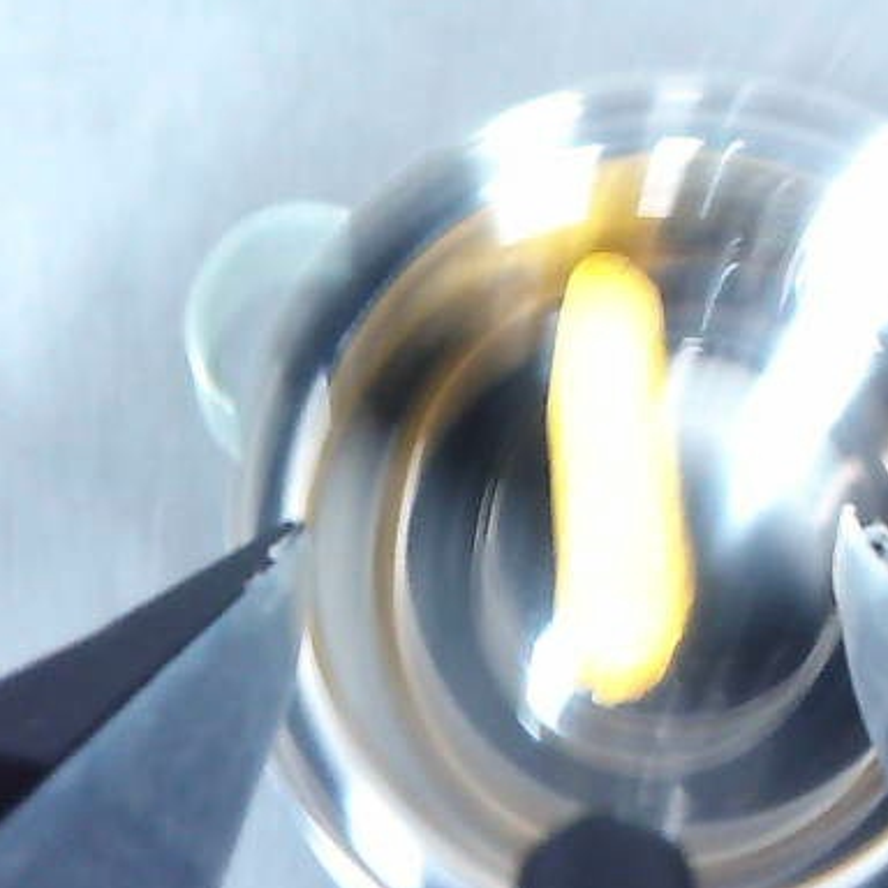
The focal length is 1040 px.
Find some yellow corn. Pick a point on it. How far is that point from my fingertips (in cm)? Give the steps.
Where the fingertips would meet: at (590, 547), depth ≈ 13.4 cm
Yellow corn: at (616, 479), depth ≈ 32.7 cm
Ahead = object depth − fingertip depth = 32.7 − 13.4 = 19.3 cm
Right of the fingertips ≈ 0.8 cm
Down from the fingertips ≈ 1.6 cm
Straight-line distance = √(ahead² + right² + down²) = √(19.3² + 0.8² + 1.6²) = 19.4 cm
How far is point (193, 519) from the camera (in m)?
0.434
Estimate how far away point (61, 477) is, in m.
0.445
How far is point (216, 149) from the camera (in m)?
0.479
